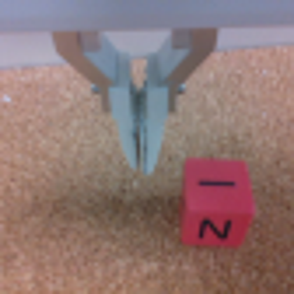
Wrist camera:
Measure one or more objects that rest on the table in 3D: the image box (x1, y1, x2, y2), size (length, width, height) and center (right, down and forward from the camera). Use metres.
red cube: [182, 158, 256, 248]; [0.038, 0.034, 0.036]; [0.036, 0.031, 0.207] m

